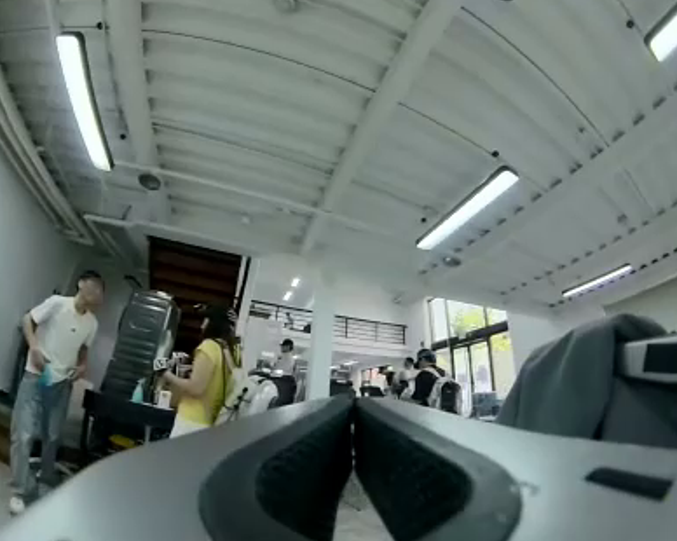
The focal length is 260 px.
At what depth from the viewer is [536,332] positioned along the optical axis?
15.692 ft

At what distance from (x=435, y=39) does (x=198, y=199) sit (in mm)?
2692

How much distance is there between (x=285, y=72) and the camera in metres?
1.49

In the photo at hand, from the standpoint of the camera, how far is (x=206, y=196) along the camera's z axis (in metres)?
2.66

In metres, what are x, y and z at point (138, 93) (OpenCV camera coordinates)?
(-1.490, -1.299, 1.460)

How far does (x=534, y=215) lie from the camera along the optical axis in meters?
2.30

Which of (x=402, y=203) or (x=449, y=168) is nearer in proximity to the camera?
(x=449, y=168)

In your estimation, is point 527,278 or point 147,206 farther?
point 527,278

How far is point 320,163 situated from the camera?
2.22 metres

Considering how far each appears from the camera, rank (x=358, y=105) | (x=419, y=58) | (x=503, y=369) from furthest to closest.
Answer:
(x=503, y=369)
(x=358, y=105)
(x=419, y=58)

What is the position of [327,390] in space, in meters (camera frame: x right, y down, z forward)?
(-0.132, 1.323, 2.765)

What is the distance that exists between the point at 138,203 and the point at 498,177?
374.3 cm

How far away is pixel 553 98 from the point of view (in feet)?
4.45

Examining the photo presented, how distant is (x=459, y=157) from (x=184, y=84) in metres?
2.25

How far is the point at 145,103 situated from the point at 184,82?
1.289 ft

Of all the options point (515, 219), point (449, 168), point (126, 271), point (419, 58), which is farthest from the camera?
point (126, 271)

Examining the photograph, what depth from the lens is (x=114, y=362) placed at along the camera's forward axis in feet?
7.49

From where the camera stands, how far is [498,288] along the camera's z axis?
438.7cm

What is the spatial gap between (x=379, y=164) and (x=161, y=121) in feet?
6.26

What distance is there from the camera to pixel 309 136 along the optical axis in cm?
197.4

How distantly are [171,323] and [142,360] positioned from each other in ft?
1.84

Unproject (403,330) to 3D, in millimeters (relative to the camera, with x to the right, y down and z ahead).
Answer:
(1381, 1285, 5403)

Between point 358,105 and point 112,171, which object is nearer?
point 358,105
